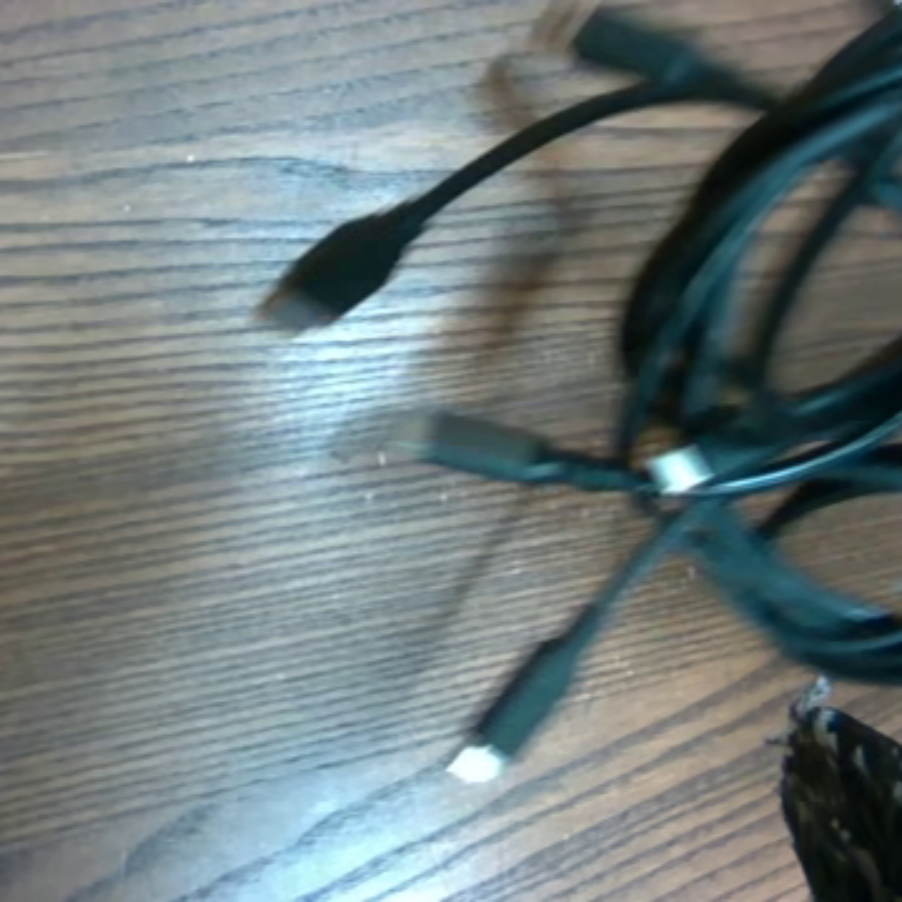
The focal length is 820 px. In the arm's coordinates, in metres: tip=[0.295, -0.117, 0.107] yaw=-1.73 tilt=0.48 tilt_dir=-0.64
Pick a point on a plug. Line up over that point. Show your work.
Plug: at (339, 274)
Spot straight below the gripper: (289, 569)
Error right in the picture ≈ 0.012 m
Error up in the picture ≈ 0.076 m
Picture right, in the arm's axes = (cos(yaw), sin(yaw)) = (cos(-1.73), sin(-1.73)) = (-0.159, -0.987)
Picture up, in the arm's axes = (-sin(yaw), cos(yaw)) = (0.987, -0.159)
Move = error right × picture right + error up × picture up = 0.012 × (-0.159, -0.987) + 0.076 × (0.987, -0.159) = (0.073, -0.024) m
New position = tip + move = (0.295, -0.117) + (0.073, -0.024) = (0.368, -0.141) m
Distance to move = √(0.073² + (-0.024)²) = 0.077 m
Lined up before the move (within 0.02 m)? 0.077 ≥ 0.02, so no
